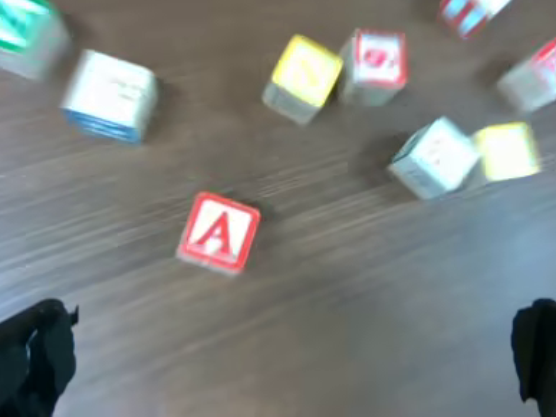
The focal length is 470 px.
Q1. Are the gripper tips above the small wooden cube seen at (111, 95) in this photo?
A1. Nope

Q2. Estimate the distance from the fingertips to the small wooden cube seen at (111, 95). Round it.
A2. Roughly 19 centimetres

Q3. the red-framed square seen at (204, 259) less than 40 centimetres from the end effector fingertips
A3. Yep

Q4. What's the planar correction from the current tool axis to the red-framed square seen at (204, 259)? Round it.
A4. Left: 5 centimetres / down: 8 centimetres

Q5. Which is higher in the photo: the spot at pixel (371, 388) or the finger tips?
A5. The finger tips

